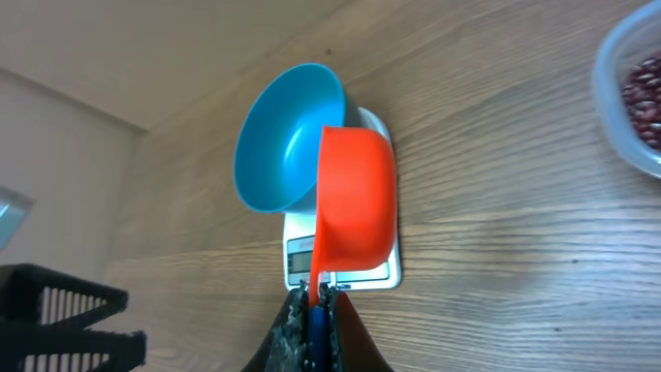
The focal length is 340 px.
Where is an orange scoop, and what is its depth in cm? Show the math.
Pixel: (356, 176)
Edge pixels: (317, 216), (396, 222)
Apparent size = √((396 - 317)² + (222 - 216)²) = 79 px
Real size ≈ 2.3 cm
Depth = focal length · real size / apparent size = 340 · 2.3 / 79 = 9.9 cm
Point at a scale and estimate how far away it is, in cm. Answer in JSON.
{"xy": [382, 278], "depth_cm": 32.7}
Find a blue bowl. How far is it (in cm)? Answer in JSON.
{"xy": [304, 102], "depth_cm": 41.0}
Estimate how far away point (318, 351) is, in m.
0.07
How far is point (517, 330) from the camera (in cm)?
25.7
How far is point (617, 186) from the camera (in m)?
0.24
